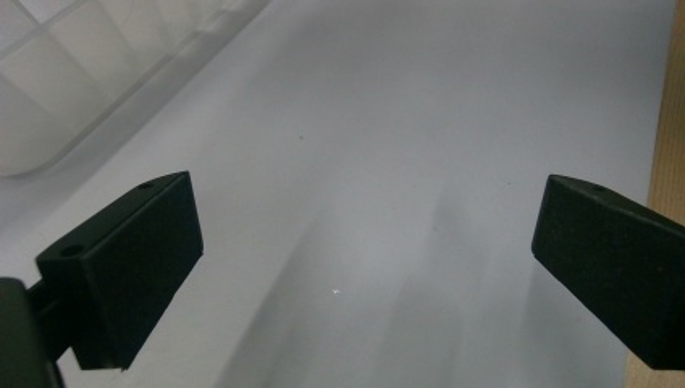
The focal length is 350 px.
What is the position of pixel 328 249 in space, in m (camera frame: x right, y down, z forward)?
(-0.005, 0.021, 0.136)

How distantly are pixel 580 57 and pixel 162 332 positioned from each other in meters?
0.233

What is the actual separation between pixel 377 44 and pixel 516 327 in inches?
6.38

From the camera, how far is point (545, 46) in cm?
19.0

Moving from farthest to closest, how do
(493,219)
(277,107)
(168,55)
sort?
(168,55) → (277,107) → (493,219)

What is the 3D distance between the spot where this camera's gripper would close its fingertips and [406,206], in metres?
0.036

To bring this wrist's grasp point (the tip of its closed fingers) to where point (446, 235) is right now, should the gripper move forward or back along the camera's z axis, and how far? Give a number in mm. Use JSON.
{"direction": "forward", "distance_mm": 23}

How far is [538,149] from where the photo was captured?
0.153 metres

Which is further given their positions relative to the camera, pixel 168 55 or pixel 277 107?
pixel 168 55

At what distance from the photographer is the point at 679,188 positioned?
138 mm

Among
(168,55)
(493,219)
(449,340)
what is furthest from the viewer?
(168,55)

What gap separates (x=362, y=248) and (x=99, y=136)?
0.487 feet

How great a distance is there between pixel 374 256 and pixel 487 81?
113mm

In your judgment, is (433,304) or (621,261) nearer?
(621,261)

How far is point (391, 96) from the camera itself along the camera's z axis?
179mm

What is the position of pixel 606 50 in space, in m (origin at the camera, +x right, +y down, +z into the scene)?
(0.140, -0.076, 0.184)

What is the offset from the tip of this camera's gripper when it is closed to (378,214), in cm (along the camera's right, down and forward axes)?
(0.5, 0.6, 3.1)

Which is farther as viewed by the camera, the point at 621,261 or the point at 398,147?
the point at 398,147

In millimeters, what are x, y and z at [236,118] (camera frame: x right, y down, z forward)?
(-54, -38, 179)

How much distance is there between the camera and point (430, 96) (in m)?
0.176

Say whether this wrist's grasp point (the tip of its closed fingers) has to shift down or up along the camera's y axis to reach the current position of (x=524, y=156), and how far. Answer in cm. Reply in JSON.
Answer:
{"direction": "up", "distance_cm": 1.9}

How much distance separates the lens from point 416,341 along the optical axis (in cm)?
11.5

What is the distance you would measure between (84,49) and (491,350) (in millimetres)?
206

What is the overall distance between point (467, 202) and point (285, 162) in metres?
0.081

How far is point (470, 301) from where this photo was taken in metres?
0.121

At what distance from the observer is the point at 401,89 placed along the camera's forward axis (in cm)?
18.1

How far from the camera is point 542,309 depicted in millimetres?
117
